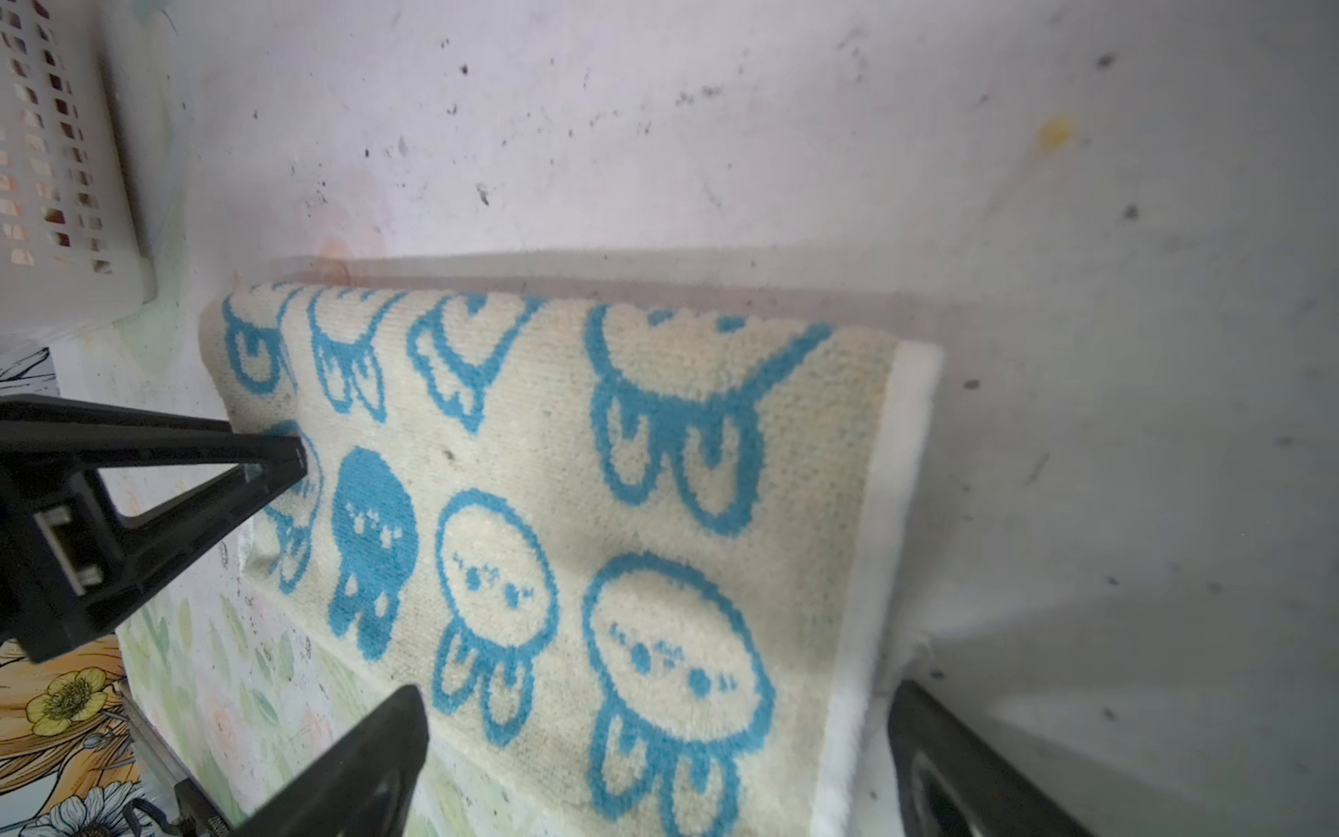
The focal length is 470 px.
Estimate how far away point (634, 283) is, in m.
0.110
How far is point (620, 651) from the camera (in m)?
0.115
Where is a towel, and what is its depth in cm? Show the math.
Location: (588, 527)
Opposite edges: (526, 794), (574, 301)
Size in pixels = sqrt((574 - 526)**2 + (794 - 301)**2) = 495 px
Physical size ~ 12.5 cm
Depth = focal length * physical size / size in pixels = 470 * 12.5 / 495 = 11.9 cm
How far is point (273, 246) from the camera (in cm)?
19.4
